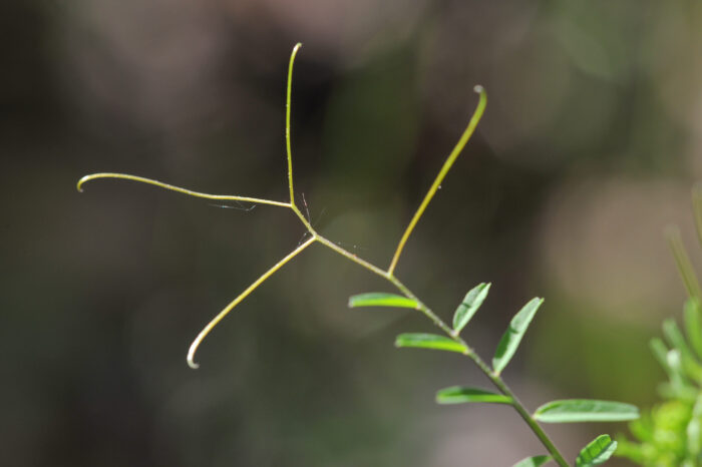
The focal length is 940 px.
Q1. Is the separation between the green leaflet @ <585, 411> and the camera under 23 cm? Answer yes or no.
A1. Yes.

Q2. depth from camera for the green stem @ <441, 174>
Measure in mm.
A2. Approx. 109 mm.

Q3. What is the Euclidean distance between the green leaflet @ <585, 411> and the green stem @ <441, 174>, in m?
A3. Approx. 0.035 m.

